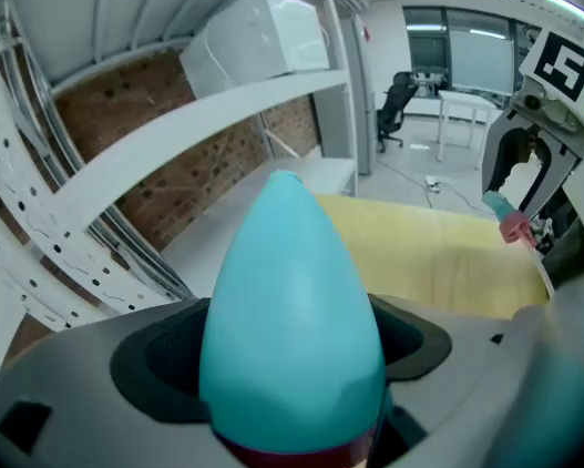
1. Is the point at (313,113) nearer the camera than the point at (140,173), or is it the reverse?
the point at (140,173)
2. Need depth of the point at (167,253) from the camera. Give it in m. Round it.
0.65 m
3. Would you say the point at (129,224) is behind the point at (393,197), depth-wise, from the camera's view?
no
